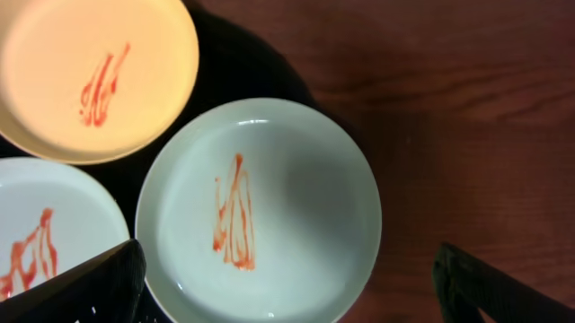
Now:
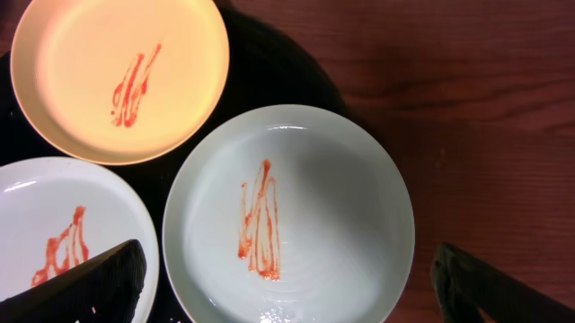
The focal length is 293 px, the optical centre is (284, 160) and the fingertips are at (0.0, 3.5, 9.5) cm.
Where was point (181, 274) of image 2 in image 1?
[154, 268]
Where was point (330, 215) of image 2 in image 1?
[301, 205]
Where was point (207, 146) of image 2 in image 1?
[179, 142]
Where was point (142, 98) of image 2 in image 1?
[112, 97]
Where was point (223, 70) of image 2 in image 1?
[193, 68]
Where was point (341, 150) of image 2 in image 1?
[311, 141]
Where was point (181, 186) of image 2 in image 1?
[154, 182]
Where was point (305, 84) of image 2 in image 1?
[274, 79]
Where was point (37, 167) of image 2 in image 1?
[2, 169]
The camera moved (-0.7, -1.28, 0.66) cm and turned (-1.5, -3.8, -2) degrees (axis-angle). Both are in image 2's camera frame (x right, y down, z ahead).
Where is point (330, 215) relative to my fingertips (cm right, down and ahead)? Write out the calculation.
Match in image 1: (301, 205)
Lens distortion: small
With the camera's turn undone = (301, 205) rotated by (1.5, 3.8, 2) degrees = (319, 198)
Parallax in y = 198 - 215 = -17 px
Pixels from centre = 198 - 160 = 38 px
Depth = (focal length × move down - pixels from centre × move ahead) / parallax = (293 × (-1.28) - 38 × 0.66) / (-17) = (-375.04 - 25.08) / (-17) = -400.12 / (-17) = 23.5 cm
Right of the camera = (x - centre x) × depth / focal length = (330 - 284) × 23.5 / 293 = 3.7 cm
Down from the camera = (y - centre y) × depth / focal length = (215 - 160) × 23.5 / 293 = 4.4 cm
Offset = (right, down, depth) - fingertips = (3.7, 4.4, 23.5) - (0.0, 3.5, 9.5) = (3.7, 0.9, 14.0) cm
If I closed now, would that point be between the fingertips? no
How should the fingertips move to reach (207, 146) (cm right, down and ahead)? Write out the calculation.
Match in image 1: (179, 142)
Lens distortion: small
With the camera's turn undone = (179, 142) rotated by (1.5, 3.8, 2) degrees = (201, 131)
Parallax in y = 131 - 146 = -15 px
Pixels from centre = 131 - 160 = -29 px
Depth = (focal length × move down - pixels from centre × move ahead) / parallax = (293 × (-1.28) - (-29) × 0.66) / (-15) = (-375.04 - (-19.14)) / (-15) = -355.9 / (-15) = 23.7 cm
Right of the camera = (x - centre x) × depth / focal length = (207 - 284) × 23.7 / 293 = -6.2 cm
Down from the camera = (y - centre y) × depth / focal length = (146 - 160) × 23.7 / 293 = -1.1 cm
Offset = (right, down, depth) - fingertips = (-6.2, -1.1, 23.7) - (0.0, 3.5, 9.5) = (-6.2, -4.6, 14.2) cm
If I closed now, would that point be between the fingertips? no
